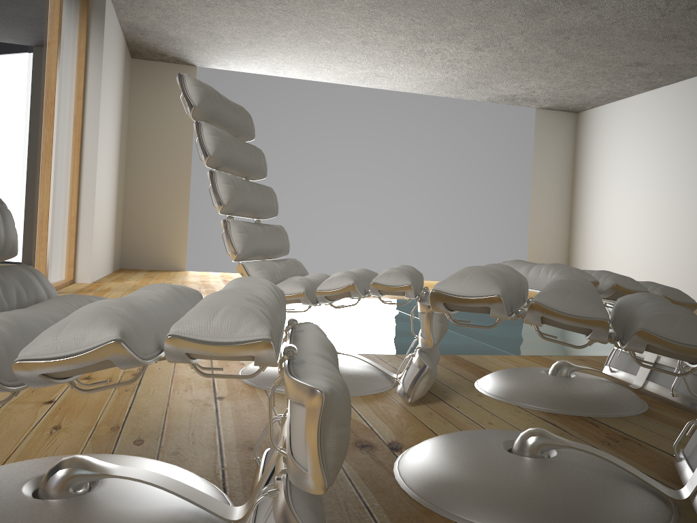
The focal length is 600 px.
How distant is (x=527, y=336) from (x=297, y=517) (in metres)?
2.83

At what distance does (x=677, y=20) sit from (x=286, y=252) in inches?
173

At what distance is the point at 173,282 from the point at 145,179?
2.10 m

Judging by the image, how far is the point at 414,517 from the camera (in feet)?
3.43

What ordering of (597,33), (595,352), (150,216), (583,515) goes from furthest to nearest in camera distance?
(150,216), (597,33), (595,352), (583,515)

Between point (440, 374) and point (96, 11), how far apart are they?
436 cm

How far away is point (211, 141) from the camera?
73.8 inches

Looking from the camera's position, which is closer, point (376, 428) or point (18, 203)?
point (376, 428)

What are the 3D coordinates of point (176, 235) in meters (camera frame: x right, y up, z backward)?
(-2.05, 0.09, -7.18)

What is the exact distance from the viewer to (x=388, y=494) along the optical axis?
114cm

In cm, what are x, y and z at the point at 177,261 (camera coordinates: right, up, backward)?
(-203, -22, -719)

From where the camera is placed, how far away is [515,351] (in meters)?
2.81

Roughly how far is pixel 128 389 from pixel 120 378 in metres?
0.14

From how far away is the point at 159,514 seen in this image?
0.90 meters

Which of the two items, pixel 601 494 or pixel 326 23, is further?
pixel 326 23

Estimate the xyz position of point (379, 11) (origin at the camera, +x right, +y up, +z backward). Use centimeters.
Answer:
(27, 199, -517)

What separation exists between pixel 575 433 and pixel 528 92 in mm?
6616

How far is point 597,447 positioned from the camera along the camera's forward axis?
1482 mm

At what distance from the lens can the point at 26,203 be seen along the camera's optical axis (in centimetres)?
350

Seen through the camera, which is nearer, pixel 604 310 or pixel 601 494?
pixel 604 310

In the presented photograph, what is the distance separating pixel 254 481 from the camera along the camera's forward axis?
1068 millimetres

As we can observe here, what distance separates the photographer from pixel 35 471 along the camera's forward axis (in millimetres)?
996

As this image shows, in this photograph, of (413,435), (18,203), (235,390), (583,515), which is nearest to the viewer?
(583,515)
